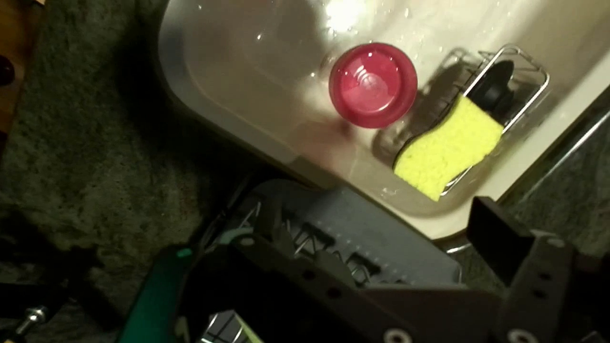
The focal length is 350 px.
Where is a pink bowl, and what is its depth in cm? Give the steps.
Position in the image: (374, 85)
Edge pixels: (328, 85), (417, 85)
Size in the image = 417 − 328 = 89 px
Actual size ≈ 13.0 cm
Distance from the camera = focal length × actual size / size in the image = 350 × 13.0 / 89 = 51.1 cm
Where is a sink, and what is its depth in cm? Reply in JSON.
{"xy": [224, 81], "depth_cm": 42.2}
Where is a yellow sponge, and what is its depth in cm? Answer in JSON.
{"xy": [448, 147], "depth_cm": 40.8}
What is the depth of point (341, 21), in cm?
51.1
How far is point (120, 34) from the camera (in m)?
0.32
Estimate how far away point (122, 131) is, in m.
0.36
